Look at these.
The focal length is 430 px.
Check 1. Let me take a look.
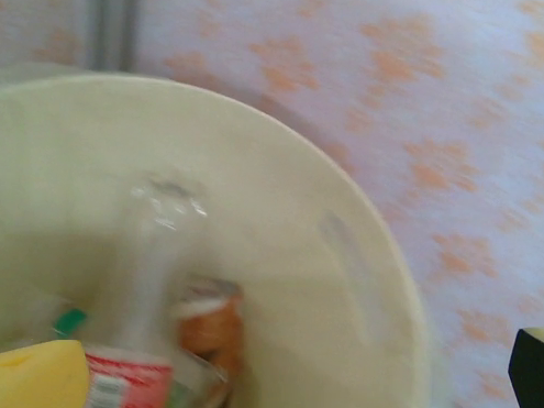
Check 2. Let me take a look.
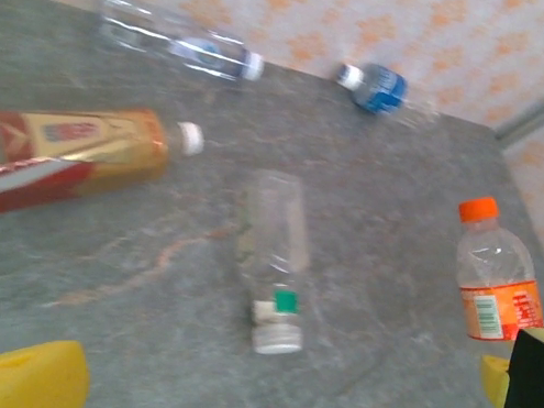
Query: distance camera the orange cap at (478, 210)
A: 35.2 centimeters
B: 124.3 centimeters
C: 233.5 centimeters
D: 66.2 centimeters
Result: A
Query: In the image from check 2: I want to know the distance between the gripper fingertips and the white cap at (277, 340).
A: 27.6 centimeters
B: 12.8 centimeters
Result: A
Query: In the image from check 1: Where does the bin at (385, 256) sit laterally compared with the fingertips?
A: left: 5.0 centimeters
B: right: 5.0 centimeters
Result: B
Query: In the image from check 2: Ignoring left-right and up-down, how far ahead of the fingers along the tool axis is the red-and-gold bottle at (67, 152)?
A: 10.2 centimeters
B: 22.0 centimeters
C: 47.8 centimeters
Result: B
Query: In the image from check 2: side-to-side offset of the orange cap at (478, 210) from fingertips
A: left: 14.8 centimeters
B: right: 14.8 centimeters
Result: B
